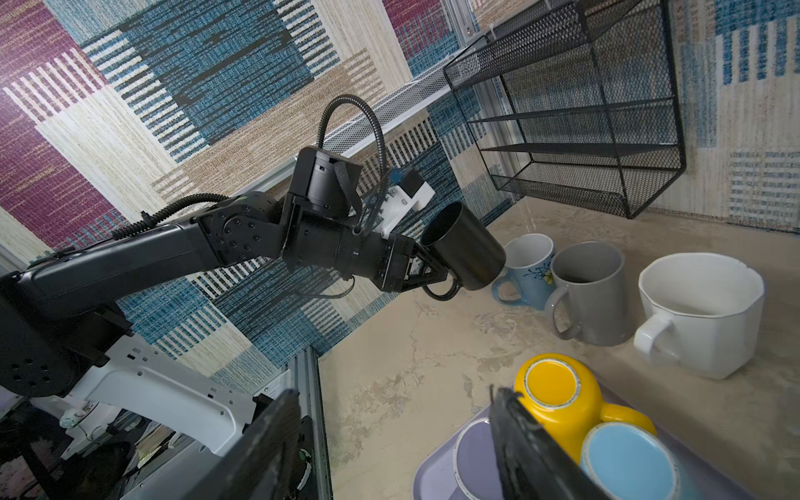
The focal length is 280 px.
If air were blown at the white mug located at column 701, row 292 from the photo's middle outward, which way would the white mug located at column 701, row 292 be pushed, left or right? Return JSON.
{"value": "right"}

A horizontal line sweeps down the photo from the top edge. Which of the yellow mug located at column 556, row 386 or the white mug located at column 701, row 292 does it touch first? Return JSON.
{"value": "the white mug"}

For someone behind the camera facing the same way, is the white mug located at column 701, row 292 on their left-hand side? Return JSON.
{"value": "no"}

